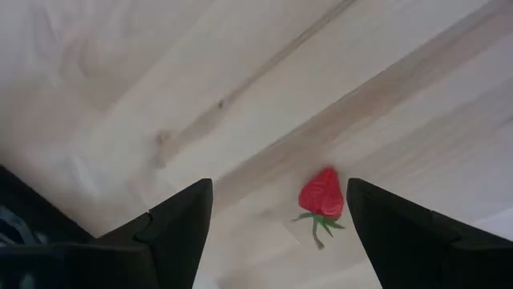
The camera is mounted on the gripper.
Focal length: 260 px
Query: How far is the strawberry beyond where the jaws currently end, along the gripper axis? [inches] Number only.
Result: 2.6
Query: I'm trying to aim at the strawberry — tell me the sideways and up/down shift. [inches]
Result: right: 1.4, then down: 1.7
